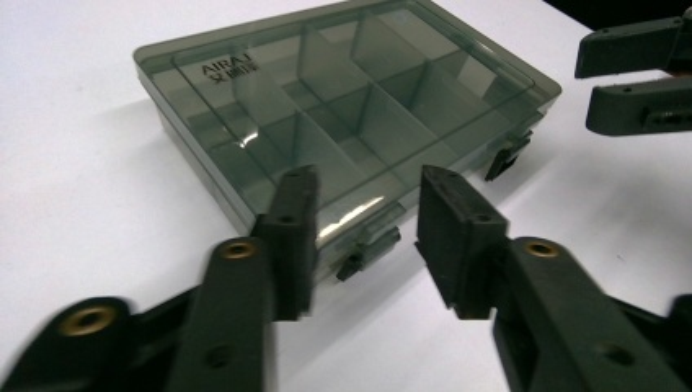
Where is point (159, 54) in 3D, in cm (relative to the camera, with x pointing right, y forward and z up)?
(-8.8, 16.7, 6.7)

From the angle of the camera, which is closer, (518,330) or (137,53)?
(518,330)

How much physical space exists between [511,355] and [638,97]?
0.151 m

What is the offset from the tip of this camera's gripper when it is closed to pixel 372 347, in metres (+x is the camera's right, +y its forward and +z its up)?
(0.001, 0.038, -0.058)

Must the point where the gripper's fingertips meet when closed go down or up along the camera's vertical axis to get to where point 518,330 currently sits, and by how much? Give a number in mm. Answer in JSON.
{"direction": "down", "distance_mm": 20}

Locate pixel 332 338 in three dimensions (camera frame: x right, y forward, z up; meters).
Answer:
(-0.005, 0.149, -0.061)

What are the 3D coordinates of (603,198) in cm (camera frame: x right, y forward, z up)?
(17.4, 23.5, -0.2)

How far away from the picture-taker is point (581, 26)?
397 mm

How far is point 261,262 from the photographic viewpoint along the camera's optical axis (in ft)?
0.231

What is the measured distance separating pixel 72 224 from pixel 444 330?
17.5 cm

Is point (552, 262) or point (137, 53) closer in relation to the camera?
point (552, 262)

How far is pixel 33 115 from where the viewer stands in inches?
7.37

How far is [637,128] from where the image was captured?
162 millimetres

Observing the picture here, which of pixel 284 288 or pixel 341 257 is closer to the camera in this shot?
pixel 284 288

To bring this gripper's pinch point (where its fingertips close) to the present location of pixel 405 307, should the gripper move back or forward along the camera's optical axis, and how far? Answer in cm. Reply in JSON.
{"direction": "forward", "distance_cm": 5.1}

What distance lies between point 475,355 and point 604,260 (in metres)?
0.110

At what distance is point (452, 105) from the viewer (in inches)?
8.31

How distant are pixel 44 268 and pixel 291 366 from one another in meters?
0.109

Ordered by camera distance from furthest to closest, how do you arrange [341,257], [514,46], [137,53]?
[514,46] → [137,53] → [341,257]

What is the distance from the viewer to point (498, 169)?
0.688 ft

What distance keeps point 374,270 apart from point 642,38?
179 mm

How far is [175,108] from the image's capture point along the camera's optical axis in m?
0.150

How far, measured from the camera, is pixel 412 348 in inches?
6.02

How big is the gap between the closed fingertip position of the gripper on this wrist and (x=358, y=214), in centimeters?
1.9

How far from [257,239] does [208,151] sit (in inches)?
2.98

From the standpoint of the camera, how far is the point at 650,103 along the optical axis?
6.09 inches

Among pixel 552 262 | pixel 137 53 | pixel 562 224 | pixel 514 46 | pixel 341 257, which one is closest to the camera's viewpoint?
pixel 552 262
